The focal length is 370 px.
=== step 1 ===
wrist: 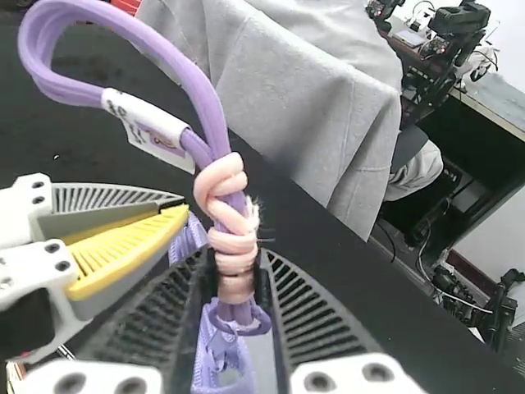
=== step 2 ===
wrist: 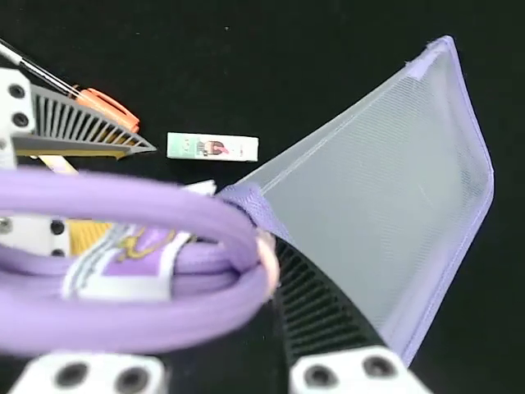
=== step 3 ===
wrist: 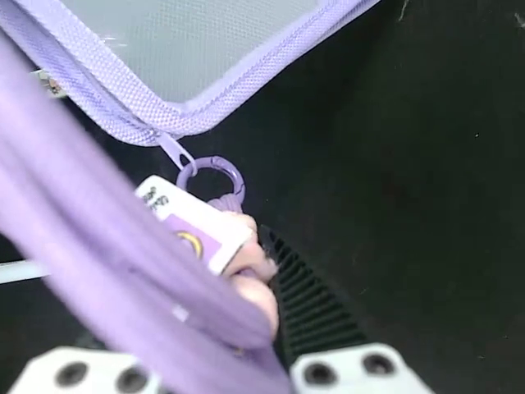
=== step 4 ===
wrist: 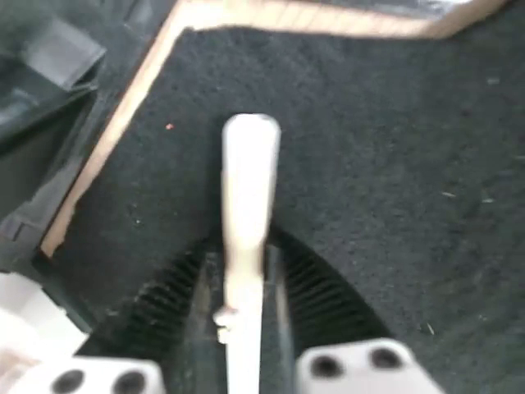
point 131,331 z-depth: 88 millimetres
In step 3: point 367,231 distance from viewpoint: 264 millimetres
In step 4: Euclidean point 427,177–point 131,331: 95 millimetres
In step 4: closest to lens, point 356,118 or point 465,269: point 356,118
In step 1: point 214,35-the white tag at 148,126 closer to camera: the white tag at 148,126
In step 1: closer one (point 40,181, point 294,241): point 40,181
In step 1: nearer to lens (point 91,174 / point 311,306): point 311,306
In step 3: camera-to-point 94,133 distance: 230 millimetres
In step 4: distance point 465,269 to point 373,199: 45 millimetres
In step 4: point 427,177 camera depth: 116 millimetres
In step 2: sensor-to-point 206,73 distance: 265 millimetres
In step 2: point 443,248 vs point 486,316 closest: point 443,248
